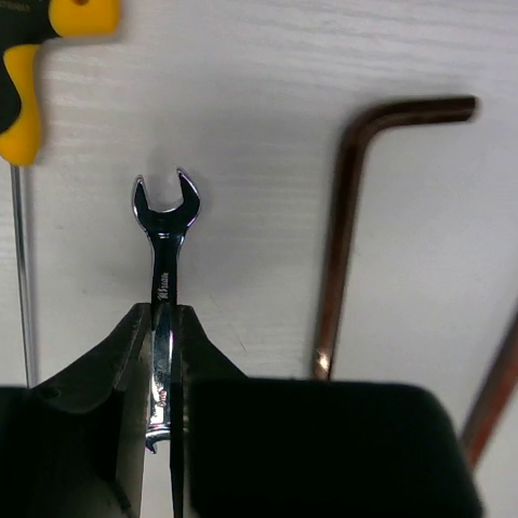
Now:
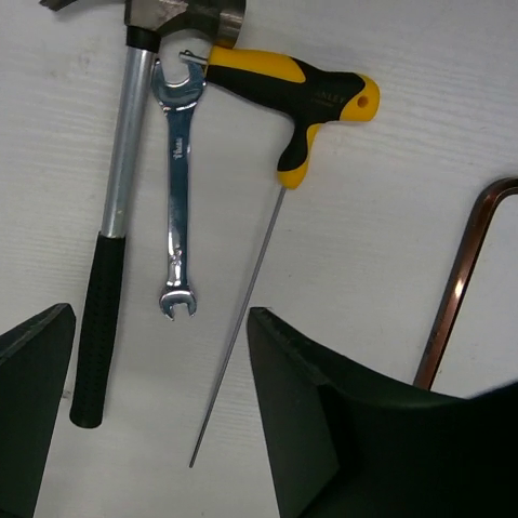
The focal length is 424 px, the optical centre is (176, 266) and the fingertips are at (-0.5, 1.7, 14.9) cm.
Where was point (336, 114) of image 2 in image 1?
[44, 23]
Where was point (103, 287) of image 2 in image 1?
out of view
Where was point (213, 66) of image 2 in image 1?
out of view
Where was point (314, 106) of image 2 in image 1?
out of view
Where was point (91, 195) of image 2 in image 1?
out of view
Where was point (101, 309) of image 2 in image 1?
out of view
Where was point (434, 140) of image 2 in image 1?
[251, 52]
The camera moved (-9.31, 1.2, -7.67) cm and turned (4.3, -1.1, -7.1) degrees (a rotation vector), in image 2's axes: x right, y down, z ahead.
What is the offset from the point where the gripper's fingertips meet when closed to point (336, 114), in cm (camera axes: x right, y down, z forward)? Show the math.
Match in image 1: (44, 23)
Lens distortion: small
Without the rotation = (44, 23) rotated by (-4.3, 1.1, 7.1) degrees = (86, 52)
Disparity in x = 86 - 336 = -250 px
Pixels from centre = 86 - 176 = -90 px
Depth = (focal length * move right - pixels from centre * move ahead) / disparity = (424 * (-9.31) - (-90) * (-7.67)) / (-250) = (-3947.44 - 690.3) / (-250) = -4637.74 / (-250) = 18.6 cm
Right of the camera ≈ 7.1 cm
Down from the camera ≈ -6.8 cm
From the fingertips = (right, down, depth) - fingertips = (7.1, -6.8, 18.6) - (-0.5, 1.7, 14.9) = (7.6, -8.5, 3.7) cm
Would the fingertips close on that exact spot? no
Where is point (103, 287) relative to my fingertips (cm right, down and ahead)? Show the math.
Match in image 1: out of view, so can't triangulate
Depth by eye ≈ 22.0 cm
Right of the camera = (x - centre x) * depth / focal length = (103 - 176) * 22.0 / 424 = -3.8 cm
Down from the camera = (y - centre y) * depth / focal length = (287 - 266) * 22.0 / 424 = 1.1 cm
From the fingertips = (right, down, depth) - fingertips = (-3.8, 1.1, 22.0) - (-0.5, 1.7, 14.9) = (-3.3, -0.6, 7.1) cm
Would the fingertips close on that exact spot? no
